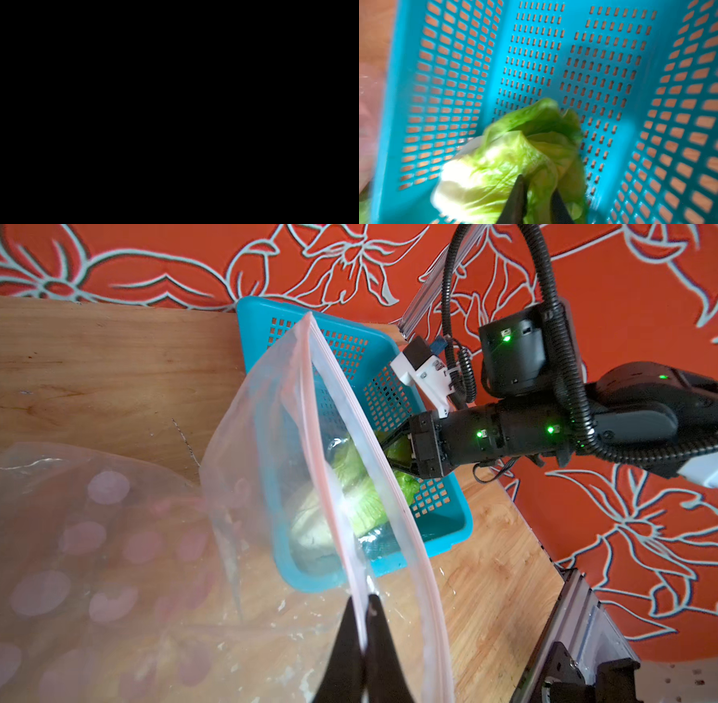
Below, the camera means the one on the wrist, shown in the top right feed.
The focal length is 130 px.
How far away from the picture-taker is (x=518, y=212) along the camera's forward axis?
6.6 cm

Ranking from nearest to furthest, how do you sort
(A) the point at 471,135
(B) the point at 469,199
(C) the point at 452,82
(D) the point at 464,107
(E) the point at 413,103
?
(B) the point at 469,199
(E) the point at 413,103
(C) the point at 452,82
(D) the point at 464,107
(A) the point at 471,135

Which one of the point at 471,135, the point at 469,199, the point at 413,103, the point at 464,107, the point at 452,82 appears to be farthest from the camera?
the point at 471,135

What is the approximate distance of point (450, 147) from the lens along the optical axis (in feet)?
0.568

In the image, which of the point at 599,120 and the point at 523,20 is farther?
the point at 523,20

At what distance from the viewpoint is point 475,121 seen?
19.5cm

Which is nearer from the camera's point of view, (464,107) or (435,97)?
(435,97)

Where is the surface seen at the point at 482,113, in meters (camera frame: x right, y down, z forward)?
(-0.083, 0.007, 0.200)

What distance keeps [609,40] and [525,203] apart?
17.9cm

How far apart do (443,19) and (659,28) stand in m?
0.226

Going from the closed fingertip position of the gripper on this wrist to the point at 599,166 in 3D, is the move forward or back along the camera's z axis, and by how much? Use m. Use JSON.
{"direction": "forward", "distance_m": 0.061}

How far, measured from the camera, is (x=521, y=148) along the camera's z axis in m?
0.093

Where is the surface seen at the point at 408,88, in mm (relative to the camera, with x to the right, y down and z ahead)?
(-122, -19, 122)

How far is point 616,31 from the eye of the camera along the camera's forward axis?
147 millimetres

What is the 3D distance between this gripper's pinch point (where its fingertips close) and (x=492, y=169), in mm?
37

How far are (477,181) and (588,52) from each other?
0.590 feet

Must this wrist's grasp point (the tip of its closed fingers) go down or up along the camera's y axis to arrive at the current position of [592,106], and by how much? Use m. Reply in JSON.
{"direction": "up", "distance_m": 0.053}

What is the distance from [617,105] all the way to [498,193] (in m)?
0.151

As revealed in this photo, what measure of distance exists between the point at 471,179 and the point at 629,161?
6.65 inches

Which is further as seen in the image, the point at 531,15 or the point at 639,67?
the point at 531,15

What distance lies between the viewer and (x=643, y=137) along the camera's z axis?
13.9 centimetres

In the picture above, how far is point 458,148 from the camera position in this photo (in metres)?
0.184

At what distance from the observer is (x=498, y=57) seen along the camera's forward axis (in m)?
0.194

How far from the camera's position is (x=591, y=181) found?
15.9cm

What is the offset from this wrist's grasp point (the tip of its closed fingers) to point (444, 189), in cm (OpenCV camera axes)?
(-8.7, 2.1, 2.5)

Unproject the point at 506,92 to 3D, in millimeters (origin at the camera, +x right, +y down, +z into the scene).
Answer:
(-43, -24, 195)

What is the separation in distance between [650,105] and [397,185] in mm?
286
